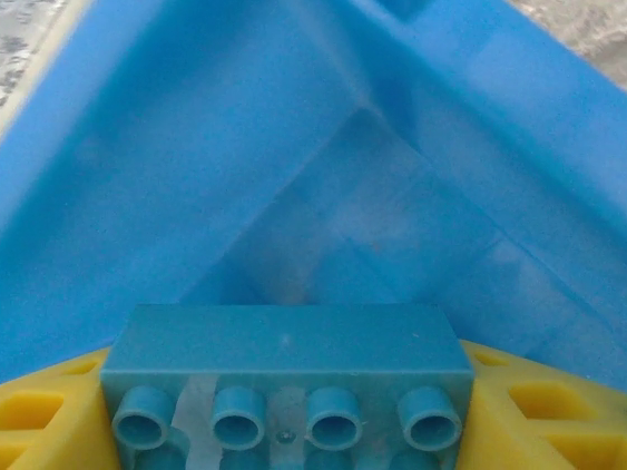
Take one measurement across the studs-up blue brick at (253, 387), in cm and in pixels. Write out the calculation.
Actual size ≈ 5.8 cm
Edges: (104, 387), (470, 387)
Size in the image = 470 - 104 = 366 px
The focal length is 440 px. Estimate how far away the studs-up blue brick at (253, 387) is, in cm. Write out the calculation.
Depth = focal length · actual size / size in the image = 440 · 5.8 / 366 = 7.0 cm
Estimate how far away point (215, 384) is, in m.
0.068
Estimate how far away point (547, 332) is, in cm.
13.9
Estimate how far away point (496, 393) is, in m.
0.069
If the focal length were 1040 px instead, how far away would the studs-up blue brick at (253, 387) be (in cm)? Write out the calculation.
Depth = focal length · actual size / size in the image = 1040 · 5.8 / 366 = 16.5 cm
